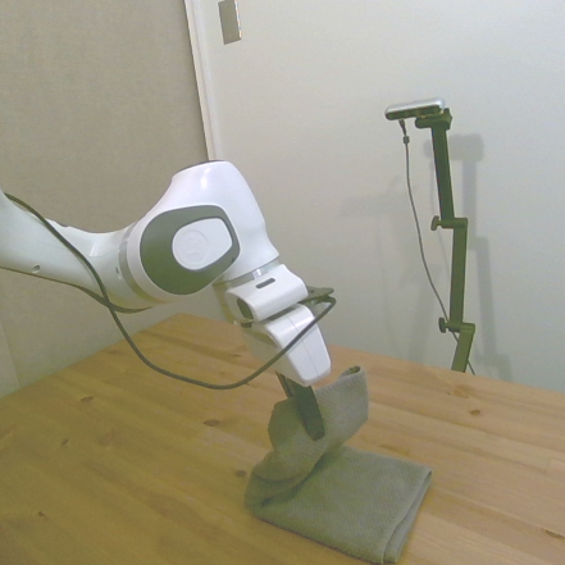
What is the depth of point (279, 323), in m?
0.52
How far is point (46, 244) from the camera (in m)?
0.53
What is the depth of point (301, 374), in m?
0.51
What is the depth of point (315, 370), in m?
0.51
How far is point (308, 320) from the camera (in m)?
0.52
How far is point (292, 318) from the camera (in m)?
0.52
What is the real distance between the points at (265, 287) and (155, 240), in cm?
12.8
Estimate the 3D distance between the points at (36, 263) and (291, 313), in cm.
26.5
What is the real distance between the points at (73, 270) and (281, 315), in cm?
22.8
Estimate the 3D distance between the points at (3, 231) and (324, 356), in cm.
33.2
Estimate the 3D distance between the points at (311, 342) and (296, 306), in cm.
4.0
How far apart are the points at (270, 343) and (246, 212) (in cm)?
14.9
